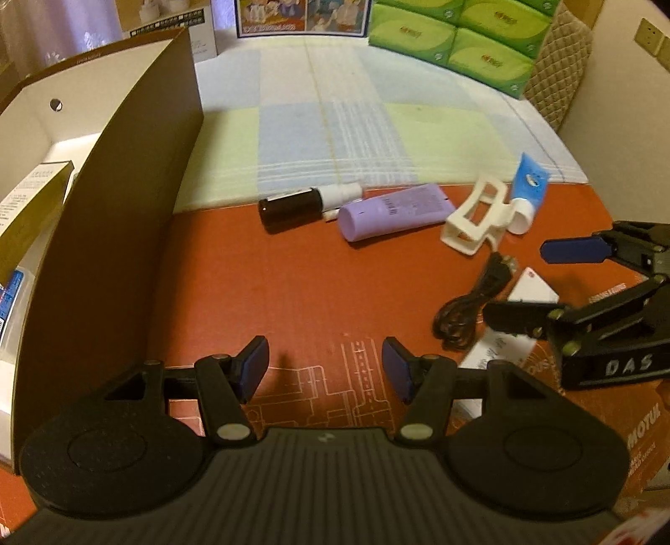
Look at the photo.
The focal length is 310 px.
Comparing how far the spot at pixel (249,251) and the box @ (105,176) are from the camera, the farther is the spot at pixel (249,251).
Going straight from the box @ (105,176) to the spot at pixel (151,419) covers 13.8 cm.
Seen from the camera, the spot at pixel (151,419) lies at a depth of 5.9 cm.
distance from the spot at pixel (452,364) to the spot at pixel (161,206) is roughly 22.7 cm
